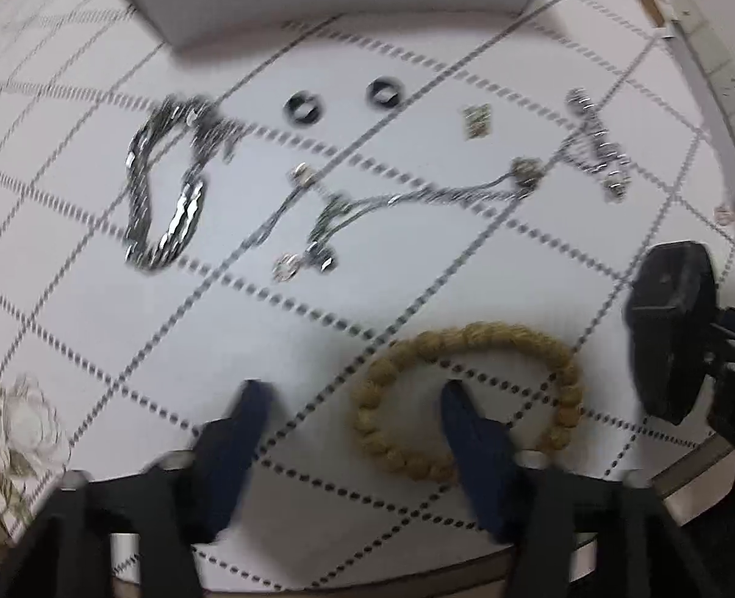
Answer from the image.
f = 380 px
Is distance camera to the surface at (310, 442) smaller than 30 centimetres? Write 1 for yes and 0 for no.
1
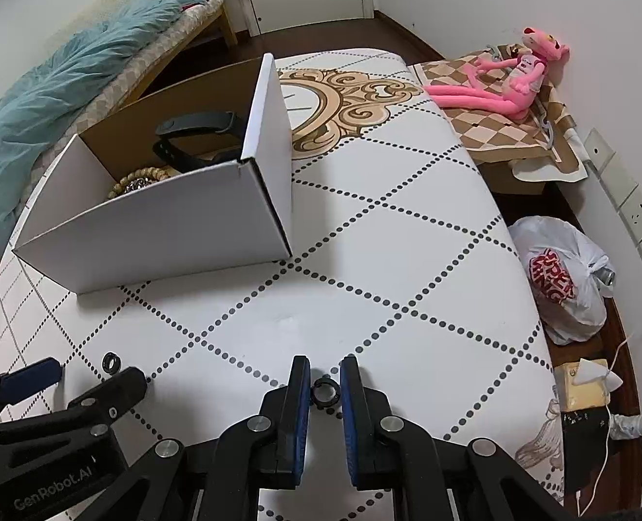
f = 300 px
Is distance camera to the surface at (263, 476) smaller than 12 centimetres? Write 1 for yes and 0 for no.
1
